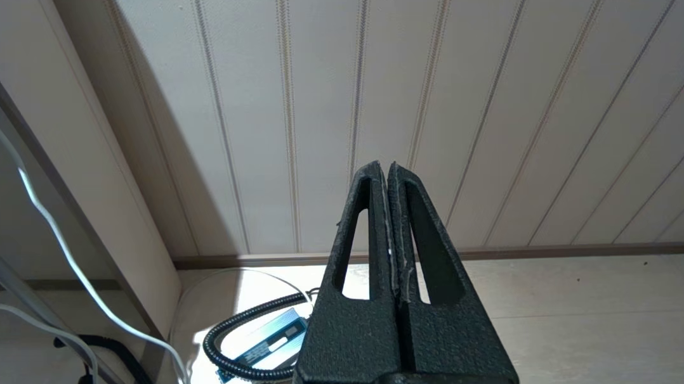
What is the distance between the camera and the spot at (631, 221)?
It's roughly 0.871 metres from the lens.
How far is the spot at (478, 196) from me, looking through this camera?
0.863 metres from the camera.
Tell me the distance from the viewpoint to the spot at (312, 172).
I'd say 0.832 metres.
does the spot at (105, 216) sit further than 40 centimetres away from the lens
yes
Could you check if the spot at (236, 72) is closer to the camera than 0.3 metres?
no
